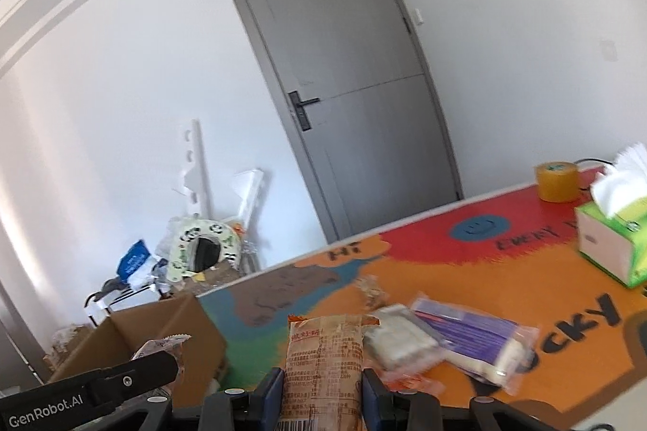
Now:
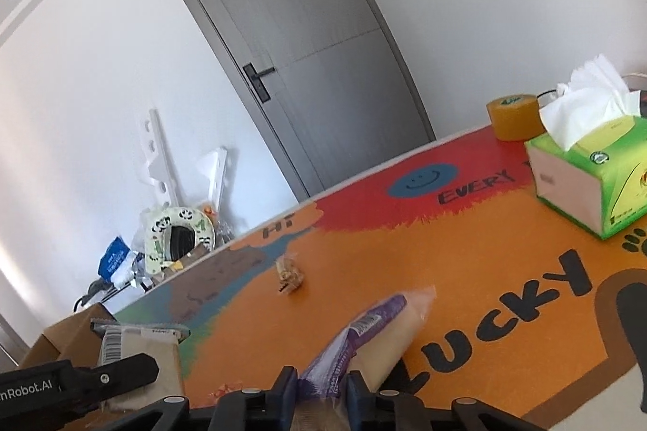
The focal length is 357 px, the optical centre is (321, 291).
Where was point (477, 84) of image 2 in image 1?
[511, 141]
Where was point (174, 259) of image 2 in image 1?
[196, 270]
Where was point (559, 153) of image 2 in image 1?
[602, 219]
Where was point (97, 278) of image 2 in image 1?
[114, 276]
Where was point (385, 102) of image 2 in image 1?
[418, 146]
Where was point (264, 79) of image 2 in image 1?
[307, 108]
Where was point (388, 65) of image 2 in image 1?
[426, 111]
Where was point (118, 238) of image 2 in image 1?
[141, 241]
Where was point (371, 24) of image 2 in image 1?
[415, 69]
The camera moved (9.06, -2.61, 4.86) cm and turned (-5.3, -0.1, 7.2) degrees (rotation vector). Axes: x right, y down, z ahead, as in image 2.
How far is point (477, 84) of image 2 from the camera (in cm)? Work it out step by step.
Match in image 1: (511, 141)
Lens distortion: too large to triangulate
Estimated depth ≈ 105.2 cm
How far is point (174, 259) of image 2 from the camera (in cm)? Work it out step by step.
Match in image 1: (196, 270)
Lens distortion: too large to triangulate
Estimated depth ≈ 169.9 cm
